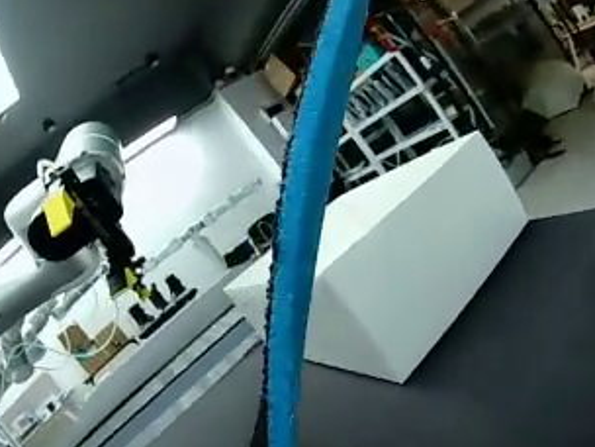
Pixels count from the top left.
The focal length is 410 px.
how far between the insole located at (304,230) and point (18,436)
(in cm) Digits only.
489.9
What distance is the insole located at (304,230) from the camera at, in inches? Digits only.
3.0
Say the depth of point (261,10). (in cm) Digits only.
405.0
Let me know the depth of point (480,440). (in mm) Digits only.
246
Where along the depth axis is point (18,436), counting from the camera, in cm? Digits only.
326.0
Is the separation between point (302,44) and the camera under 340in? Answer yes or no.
yes
